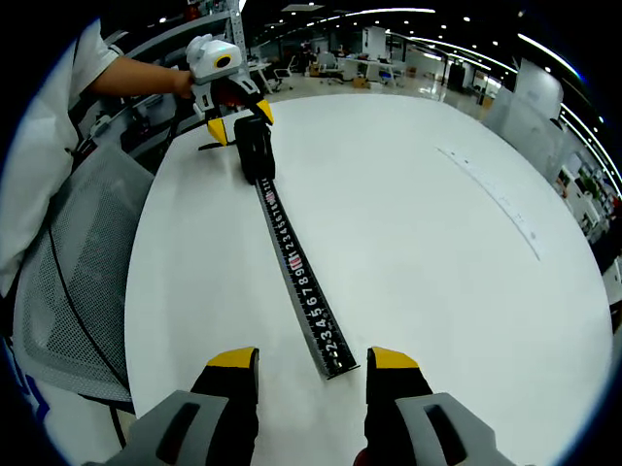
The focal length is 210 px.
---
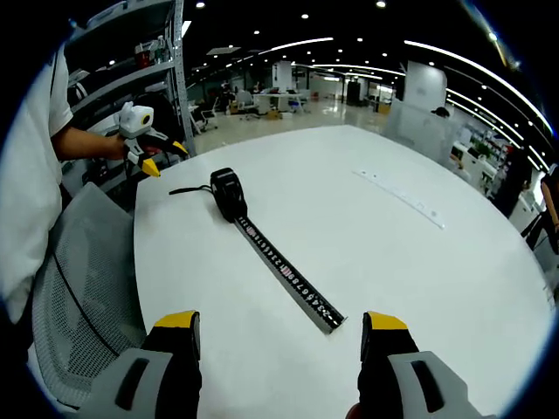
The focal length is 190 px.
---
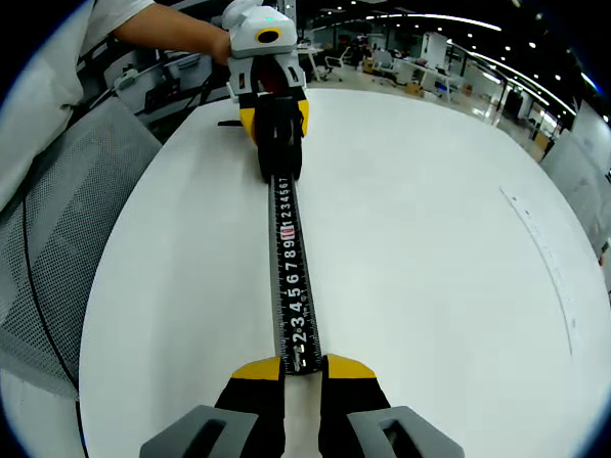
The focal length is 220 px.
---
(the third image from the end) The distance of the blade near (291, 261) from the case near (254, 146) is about 16.3cm.
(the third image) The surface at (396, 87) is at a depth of 322.9cm.
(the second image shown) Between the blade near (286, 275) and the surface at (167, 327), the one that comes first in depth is the surface at (167, 327).
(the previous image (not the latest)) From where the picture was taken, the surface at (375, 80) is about 393.7cm away.
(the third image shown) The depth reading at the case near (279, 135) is 19.8cm.
